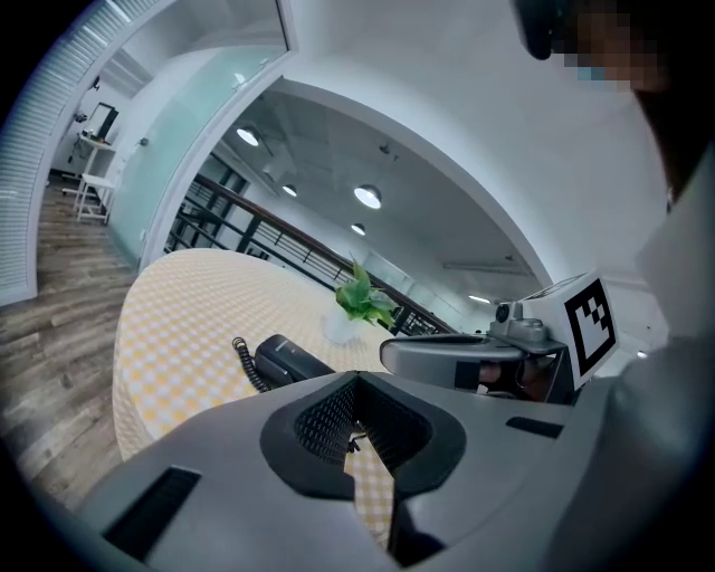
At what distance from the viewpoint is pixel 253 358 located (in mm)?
210

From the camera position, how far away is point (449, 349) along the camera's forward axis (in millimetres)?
101

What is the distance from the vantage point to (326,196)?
18.100ft

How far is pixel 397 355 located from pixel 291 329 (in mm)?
320

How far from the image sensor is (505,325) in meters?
0.121

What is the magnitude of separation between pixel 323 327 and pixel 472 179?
1599 mm

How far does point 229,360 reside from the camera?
7.44 inches

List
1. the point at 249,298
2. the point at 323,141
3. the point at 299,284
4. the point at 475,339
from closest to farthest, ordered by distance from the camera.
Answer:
the point at 475,339 < the point at 249,298 < the point at 299,284 < the point at 323,141

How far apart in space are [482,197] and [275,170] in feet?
15.008

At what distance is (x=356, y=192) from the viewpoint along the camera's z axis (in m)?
2.658

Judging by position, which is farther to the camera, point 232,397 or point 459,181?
point 459,181

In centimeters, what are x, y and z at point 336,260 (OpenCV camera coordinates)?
(-14.0, -18.5, 117.7)

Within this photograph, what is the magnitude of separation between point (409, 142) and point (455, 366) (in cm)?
167.5

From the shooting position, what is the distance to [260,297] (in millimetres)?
414

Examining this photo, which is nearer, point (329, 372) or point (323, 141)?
point (329, 372)

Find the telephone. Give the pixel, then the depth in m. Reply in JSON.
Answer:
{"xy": [288, 361], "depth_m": 0.195}

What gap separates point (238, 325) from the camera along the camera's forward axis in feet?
0.863

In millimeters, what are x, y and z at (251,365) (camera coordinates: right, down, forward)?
(-139, 105, 191)
